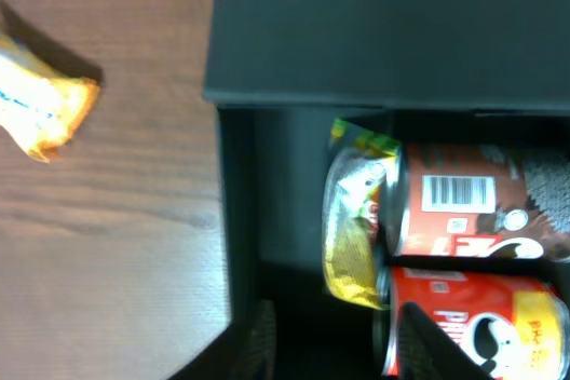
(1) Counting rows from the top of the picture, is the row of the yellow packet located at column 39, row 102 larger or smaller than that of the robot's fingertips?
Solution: The row number is smaller for the yellow packet located at column 39, row 102.
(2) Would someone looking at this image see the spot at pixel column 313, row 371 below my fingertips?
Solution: Yes.
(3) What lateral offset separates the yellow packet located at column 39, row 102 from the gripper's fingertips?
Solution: The horizontal offset in the image from the tool tip to the yellow packet located at column 39, row 102 is 17.7 cm left.
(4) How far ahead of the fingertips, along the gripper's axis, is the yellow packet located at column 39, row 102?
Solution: The axial distance from the jaws to the yellow packet located at column 39, row 102 is 14.2 cm.
